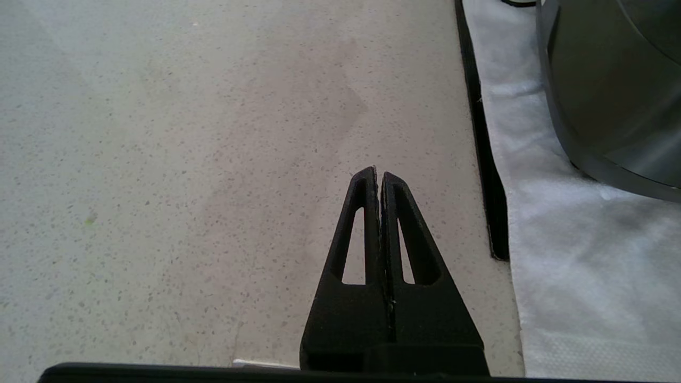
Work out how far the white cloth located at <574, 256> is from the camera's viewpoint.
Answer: 31.1cm
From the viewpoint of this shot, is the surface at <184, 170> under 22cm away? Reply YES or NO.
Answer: NO
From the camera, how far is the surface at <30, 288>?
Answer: 29.8cm
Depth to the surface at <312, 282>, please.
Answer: 30.1cm
